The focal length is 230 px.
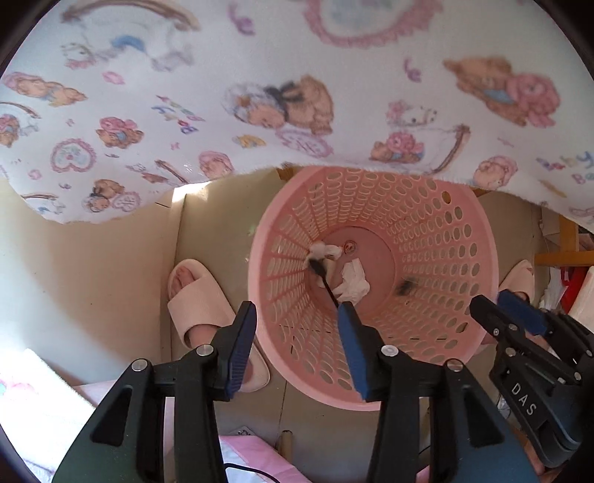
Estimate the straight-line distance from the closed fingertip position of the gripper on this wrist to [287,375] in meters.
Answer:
0.08

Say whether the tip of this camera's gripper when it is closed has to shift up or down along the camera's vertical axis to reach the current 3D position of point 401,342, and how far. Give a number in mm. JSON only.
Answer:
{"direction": "down", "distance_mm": 88}

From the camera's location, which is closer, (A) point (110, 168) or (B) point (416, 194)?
(A) point (110, 168)

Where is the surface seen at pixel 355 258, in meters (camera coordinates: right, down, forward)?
(0.101, 0.017, 0.376)

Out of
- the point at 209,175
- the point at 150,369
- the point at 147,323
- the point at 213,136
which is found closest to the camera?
the point at 150,369

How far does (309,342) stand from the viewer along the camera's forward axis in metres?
0.24

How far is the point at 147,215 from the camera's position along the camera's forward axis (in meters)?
0.30

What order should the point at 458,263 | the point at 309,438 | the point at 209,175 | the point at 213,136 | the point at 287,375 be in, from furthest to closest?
the point at 309,438 > the point at 458,263 > the point at 287,375 > the point at 209,175 > the point at 213,136

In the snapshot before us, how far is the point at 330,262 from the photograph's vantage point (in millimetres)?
369

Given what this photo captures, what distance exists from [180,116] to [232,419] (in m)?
0.52

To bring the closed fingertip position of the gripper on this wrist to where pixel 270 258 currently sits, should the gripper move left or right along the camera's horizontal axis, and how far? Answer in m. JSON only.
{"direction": "left", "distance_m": 0.021}

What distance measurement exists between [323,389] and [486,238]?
210 mm

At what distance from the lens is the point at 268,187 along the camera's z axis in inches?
15.57

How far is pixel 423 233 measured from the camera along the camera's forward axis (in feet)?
0.90

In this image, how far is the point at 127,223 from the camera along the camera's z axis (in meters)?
0.26

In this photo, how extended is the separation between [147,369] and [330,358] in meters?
0.21

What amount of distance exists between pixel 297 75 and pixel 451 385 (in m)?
0.11

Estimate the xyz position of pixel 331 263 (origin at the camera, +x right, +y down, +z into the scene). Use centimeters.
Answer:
(5.9, 2.5, 36.9)

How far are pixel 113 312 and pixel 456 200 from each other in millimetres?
438

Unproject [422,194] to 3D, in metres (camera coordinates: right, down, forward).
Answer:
(0.140, -0.060, 0.220)

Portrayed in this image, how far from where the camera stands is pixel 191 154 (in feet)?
0.39

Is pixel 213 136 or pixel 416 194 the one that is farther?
pixel 416 194

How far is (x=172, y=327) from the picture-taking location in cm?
38.2

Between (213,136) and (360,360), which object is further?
(213,136)

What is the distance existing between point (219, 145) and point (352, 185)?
0.17 m

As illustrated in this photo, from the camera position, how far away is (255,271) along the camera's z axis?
0.18 m

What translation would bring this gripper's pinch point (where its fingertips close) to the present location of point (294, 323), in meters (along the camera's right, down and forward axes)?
(0.000, 0.050, 0.115)
